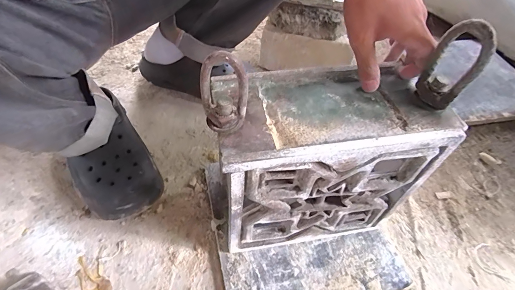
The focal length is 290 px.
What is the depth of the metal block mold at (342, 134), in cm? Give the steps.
Edge pixels: (199, 85), (496, 46)
True size ≈ 35.9 cm
Size in the image = √((496 − 199)² + (85 − 46)²) = 300 px
Depth = focal length × true size / size in the image = 290 × 35.9 / 300 = 34.7 cm
